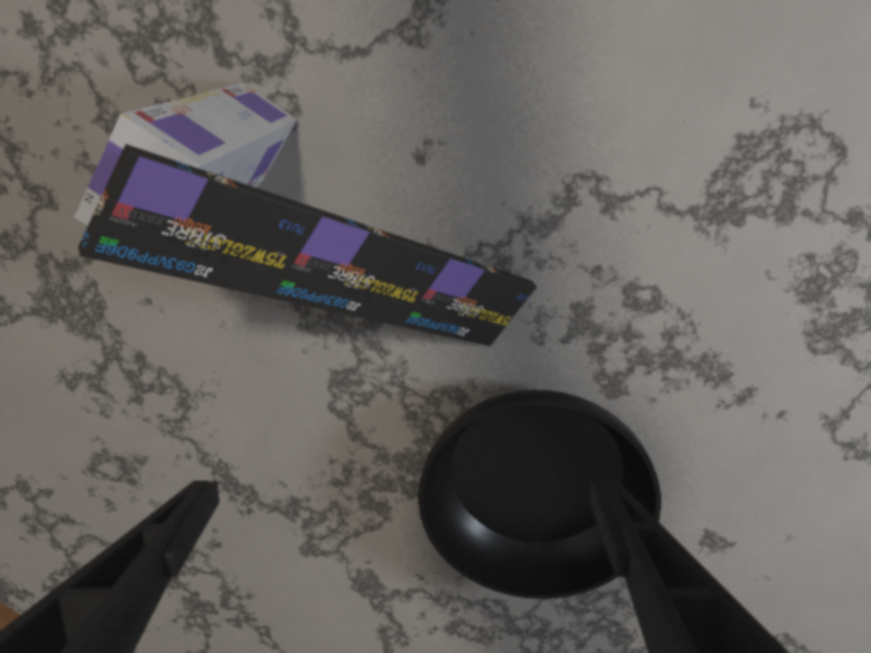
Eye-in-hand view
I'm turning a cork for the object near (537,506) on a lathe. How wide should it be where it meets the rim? approximately 12.4 cm
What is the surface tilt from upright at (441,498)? approximately 34°
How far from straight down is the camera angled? approximately 24°
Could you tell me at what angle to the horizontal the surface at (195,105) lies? approximately 90°
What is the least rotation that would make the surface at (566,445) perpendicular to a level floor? approximately 90°
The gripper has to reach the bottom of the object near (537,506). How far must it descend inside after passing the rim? approximately 3.0 cm
